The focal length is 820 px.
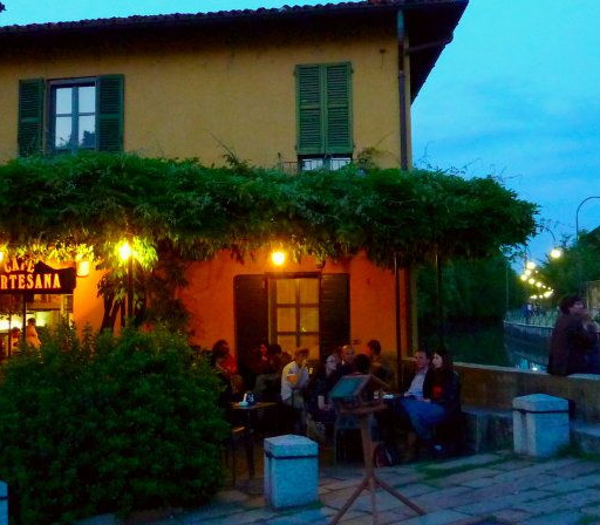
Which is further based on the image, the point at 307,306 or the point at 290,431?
the point at 307,306

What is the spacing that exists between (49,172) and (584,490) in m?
5.41

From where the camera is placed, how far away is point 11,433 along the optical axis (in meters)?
6.01

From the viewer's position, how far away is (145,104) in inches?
470

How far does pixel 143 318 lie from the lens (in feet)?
33.0

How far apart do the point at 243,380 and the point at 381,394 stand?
20.5 feet

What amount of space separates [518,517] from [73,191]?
16.1ft

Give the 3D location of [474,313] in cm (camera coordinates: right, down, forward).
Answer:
(1217, 355, 5813)

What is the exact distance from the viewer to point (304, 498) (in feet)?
20.7

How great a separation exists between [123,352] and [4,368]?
0.93 m

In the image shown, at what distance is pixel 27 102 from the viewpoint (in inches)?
472

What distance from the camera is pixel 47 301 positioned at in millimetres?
12294

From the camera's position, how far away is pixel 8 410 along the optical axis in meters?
6.12

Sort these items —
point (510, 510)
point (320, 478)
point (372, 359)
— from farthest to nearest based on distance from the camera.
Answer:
point (372, 359)
point (320, 478)
point (510, 510)

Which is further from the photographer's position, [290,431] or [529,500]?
[290,431]

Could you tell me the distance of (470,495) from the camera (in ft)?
20.5

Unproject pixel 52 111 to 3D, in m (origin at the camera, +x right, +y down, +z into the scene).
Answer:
(-3.71, -2.25, 12.11)

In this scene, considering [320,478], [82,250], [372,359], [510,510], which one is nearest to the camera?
[510,510]

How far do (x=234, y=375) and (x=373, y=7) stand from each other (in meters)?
5.39

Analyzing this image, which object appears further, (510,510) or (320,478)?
(320,478)

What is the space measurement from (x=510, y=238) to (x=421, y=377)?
6.17ft

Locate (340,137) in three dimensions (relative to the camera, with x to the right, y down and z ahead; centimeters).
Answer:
(58, -181, 1185)

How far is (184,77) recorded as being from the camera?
1191cm
